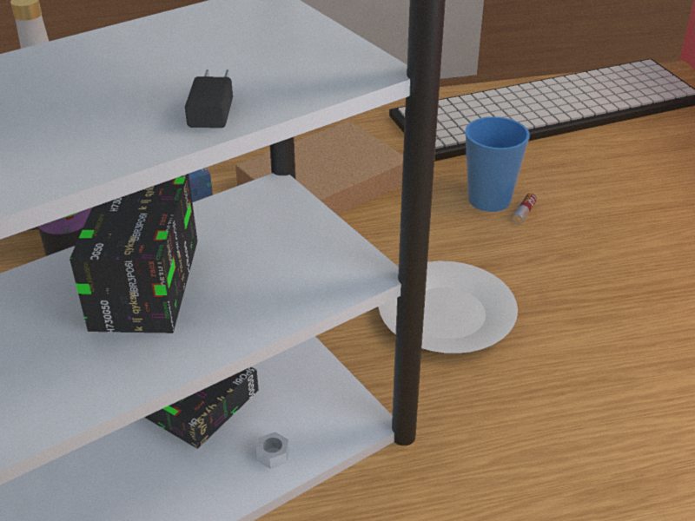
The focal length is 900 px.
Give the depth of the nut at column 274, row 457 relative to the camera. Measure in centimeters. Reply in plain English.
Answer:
Maybe 75.8 centimeters.
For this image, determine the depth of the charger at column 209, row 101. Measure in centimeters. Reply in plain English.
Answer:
Its depth is about 52.4 centimeters.
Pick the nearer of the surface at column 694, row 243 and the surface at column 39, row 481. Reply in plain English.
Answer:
The surface at column 39, row 481 is closer to the camera.
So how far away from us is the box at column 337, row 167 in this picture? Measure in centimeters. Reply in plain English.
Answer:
It's about 109.4 centimeters away.
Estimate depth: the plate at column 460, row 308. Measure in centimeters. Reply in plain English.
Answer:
About 93.6 centimeters from the camera.
